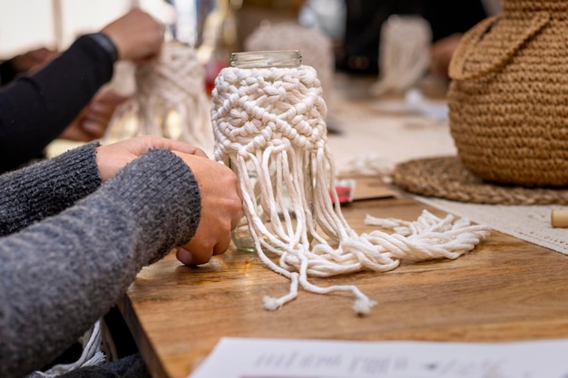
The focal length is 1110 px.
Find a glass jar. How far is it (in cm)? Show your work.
Position in the image: (271, 169)
Edge pixels: (268, 52), (271, 244)
Apparent span = sqrt((271 - 268)^2 + (244 - 52)^2) = 192 px
Physical span: about 16.9 cm
Depth = focal length * physical span / apparent span = 1110 * 16.9 / 192 = 97.7 cm
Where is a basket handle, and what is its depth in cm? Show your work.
Position in the image: (500, 60)
Edge pixels: (448, 69), (549, 15)
Apparent span = sqrt((549 - 448)^2 + (69 - 15)^2) = 115 px
Physical span: about 12.7 cm
Depth = focal length * physical span / apparent span = 1110 * 12.7 / 115 = 122.6 cm
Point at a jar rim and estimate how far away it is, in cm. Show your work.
Position in the image: (267, 59)
Edge pixels: (230, 60), (301, 58)
Apparent span = sqrt((301 - 230)^2 + (60 - 58)^2) = 71 px
Physical span: about 6.2 cm
Depth = focal length * physical span / apparent span = 1110 * 6.2 / 71 = 96.9 cm
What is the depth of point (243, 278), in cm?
92.9
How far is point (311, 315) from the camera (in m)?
0.842
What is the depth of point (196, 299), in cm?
88.2
